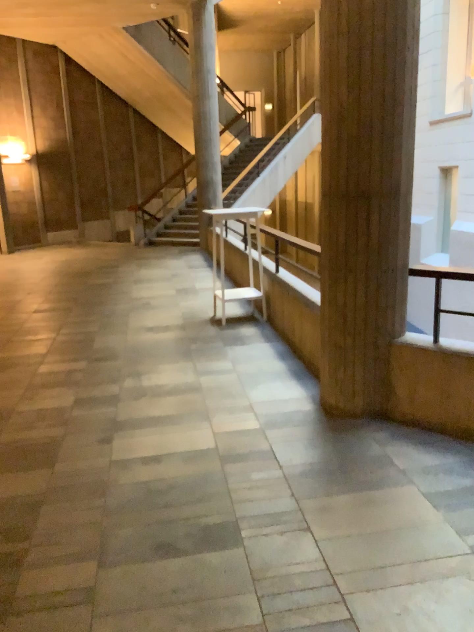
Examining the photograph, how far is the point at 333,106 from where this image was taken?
9.91 ft

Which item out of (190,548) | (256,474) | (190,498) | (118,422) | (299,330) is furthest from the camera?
(299,330)

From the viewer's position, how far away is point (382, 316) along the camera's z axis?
10.5 feet

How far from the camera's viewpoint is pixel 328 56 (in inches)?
117

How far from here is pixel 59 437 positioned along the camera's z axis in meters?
3.26

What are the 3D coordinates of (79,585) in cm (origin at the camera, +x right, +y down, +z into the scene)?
(-61, 106, 205)

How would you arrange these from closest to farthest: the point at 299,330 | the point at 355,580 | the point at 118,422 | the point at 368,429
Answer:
the point at 355,580
the point at 368,429
the point at 118,422
the point at 299,330

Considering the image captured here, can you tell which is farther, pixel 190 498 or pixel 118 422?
pixel 118 422

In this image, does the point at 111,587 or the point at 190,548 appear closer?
the point at 111,587

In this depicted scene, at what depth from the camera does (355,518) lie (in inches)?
94.0

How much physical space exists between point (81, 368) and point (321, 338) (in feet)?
6.93

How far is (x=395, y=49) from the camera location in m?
2.82

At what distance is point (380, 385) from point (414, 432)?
0.34 metres

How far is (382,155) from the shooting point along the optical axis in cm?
297

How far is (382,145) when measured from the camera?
116 inches

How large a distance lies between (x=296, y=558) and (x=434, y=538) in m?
0.61

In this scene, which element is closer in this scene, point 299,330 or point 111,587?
point 111,587

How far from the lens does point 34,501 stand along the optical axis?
2600 mm

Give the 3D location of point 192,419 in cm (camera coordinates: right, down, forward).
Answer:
(-28, 72, 343)

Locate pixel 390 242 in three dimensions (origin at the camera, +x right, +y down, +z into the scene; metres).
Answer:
(0.90, -0.39, 3.10)

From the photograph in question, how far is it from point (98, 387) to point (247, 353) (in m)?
1.34

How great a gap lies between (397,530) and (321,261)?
1643 millimetres

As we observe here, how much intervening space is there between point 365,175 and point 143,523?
7.05 feet
